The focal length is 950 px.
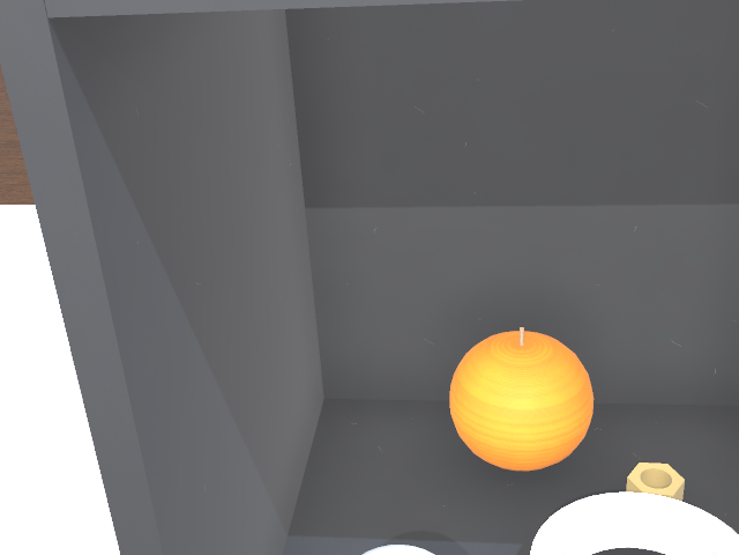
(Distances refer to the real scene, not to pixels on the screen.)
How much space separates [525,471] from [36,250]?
1.773ft

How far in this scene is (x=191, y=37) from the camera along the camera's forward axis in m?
0.344

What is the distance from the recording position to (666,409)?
0.581 meters

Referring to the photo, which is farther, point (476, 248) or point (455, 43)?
point (476, 248)

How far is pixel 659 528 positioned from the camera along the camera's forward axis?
471mm

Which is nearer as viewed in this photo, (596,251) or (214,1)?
(214,1)

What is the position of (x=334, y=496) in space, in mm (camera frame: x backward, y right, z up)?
(-529, -20, -121)

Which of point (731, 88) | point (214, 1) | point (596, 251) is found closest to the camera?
point (214, 1)

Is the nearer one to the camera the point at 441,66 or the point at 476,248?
the point at 441,66

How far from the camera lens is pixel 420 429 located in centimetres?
57.8

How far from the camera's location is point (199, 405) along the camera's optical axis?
353 millimetres

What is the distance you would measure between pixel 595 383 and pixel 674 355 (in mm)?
50

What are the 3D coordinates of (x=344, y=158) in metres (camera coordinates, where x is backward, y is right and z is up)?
(-0.534, -0.014, 0.066)

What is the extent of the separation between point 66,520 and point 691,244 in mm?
388

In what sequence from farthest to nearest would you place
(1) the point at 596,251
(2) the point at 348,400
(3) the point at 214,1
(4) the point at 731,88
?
(2) the point at 348,400 > (1) the point at 596,251 > (4) the point at 731,88 > (3) the point at 214,1

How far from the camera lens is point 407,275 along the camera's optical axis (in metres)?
0.564

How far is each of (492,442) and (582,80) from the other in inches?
7.71

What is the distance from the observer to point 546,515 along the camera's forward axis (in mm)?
506

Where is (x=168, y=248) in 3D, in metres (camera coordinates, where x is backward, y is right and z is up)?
(-0.319, -0.067, 0.010)

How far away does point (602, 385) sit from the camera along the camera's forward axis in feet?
1.917

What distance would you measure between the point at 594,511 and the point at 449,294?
0.155 m

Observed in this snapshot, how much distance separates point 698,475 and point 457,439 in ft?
0.445

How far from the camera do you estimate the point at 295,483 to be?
0.523 metres
